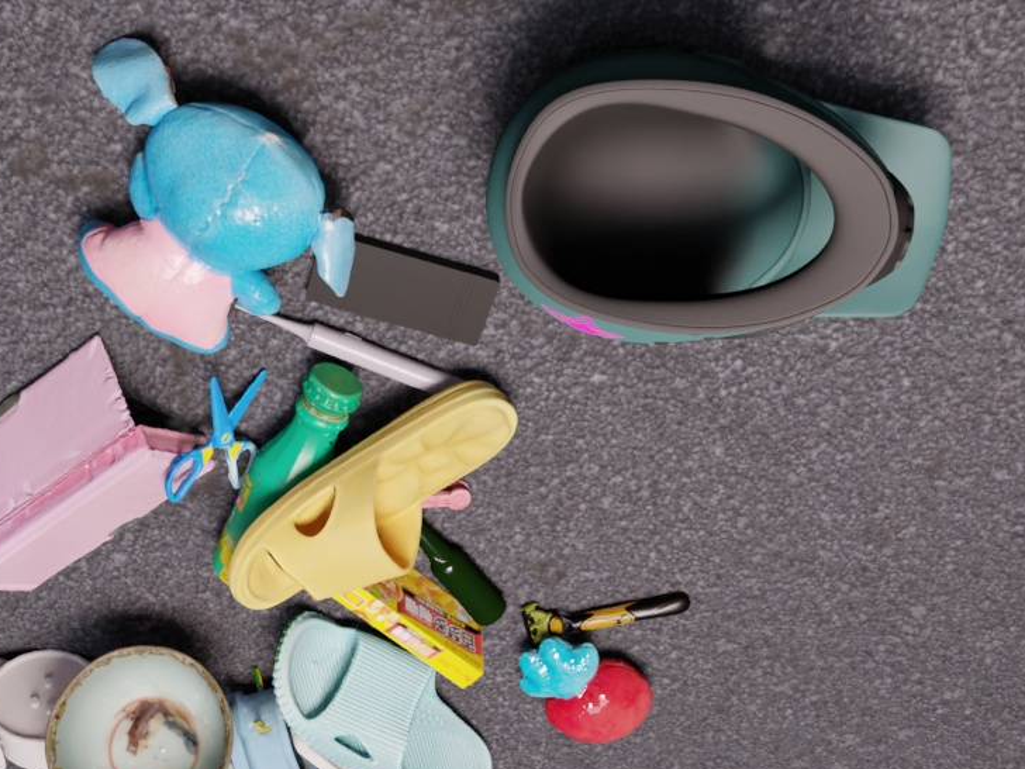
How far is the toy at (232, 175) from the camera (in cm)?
88.1
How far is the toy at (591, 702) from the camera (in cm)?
114.9
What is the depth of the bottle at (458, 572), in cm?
109.2
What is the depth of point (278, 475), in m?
0.991
